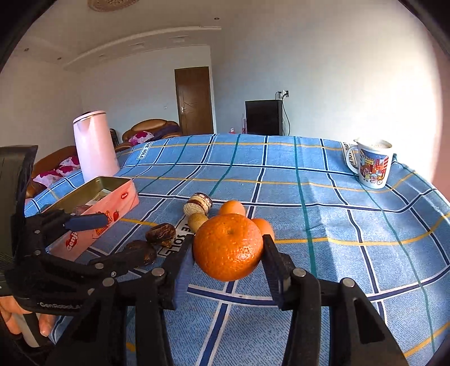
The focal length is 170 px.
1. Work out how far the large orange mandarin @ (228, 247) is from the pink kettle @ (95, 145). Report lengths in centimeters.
About 51.5 cm
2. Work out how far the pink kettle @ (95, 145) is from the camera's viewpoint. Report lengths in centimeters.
About 38.4 cm
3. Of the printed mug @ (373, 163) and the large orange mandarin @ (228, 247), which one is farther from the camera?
The printed mug
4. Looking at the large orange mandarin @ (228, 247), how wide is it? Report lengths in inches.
About 1.7 in
